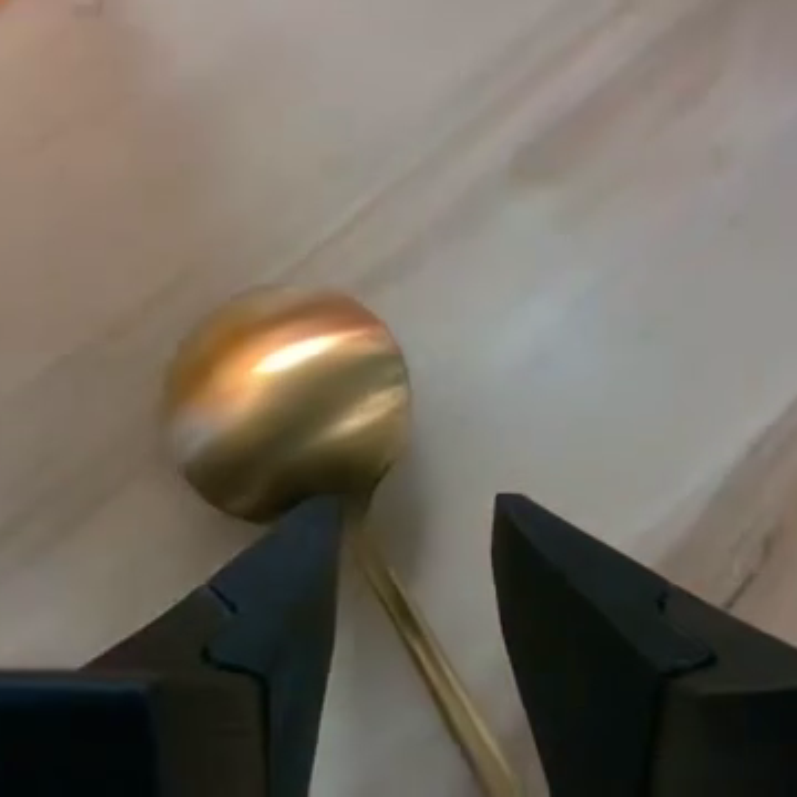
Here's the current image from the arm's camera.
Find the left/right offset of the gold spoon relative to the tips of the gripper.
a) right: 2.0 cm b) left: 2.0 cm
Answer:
b) left: 2.0 cm
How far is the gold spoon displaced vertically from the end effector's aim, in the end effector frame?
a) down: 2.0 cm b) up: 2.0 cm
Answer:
b) up: 2.0 cm
